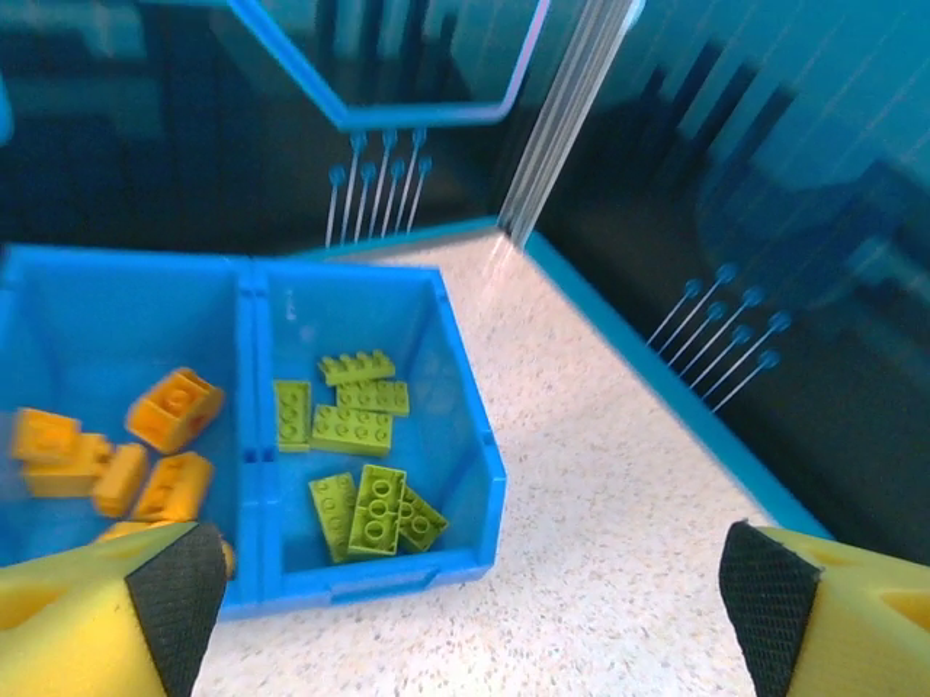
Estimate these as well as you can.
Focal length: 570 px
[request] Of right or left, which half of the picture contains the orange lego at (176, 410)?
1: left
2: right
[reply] 1
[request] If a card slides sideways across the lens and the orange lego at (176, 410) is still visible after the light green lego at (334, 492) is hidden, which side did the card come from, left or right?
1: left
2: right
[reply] 2
